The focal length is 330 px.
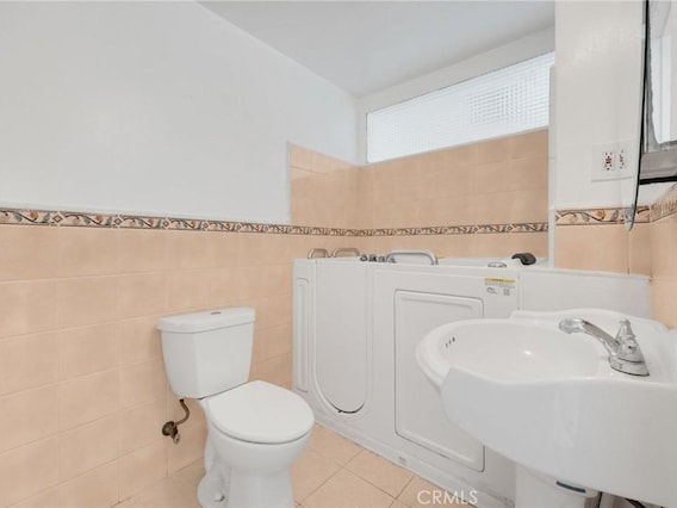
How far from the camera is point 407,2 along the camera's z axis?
65.5 inches

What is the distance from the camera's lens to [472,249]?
212cm

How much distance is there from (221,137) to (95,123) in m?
0.56

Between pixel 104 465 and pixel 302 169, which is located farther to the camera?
pixel 302 169

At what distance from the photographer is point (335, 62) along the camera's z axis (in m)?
2.15

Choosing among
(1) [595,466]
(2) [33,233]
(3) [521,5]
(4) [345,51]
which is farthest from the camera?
(4) [345,51]

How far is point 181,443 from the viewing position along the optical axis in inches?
58.8

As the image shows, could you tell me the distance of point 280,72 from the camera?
2020 millimetres

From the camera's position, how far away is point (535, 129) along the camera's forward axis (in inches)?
75.4

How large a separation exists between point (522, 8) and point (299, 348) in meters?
2.18

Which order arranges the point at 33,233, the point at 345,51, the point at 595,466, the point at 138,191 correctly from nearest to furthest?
the point at 595,466, the point at 33,233, the point at 138,191, the point at 345,51

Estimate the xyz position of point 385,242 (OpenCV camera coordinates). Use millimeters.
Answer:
(352, -86, 2517)

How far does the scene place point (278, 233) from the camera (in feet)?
6.43

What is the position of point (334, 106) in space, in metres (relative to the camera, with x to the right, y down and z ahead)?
(-0.04, -1.09, 2.44)

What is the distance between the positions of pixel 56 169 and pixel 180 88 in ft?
2.15

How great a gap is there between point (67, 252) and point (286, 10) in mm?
1519

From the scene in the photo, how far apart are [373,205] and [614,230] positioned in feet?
5.10

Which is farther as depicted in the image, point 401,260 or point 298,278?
point 401,260

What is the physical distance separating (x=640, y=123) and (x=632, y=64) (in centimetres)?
72

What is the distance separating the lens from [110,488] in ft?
4.14

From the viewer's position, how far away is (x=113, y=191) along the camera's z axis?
4.24ft

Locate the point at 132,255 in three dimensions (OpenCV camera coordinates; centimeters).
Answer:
(-85, 1, 133)

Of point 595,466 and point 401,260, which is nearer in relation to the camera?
point 595,466
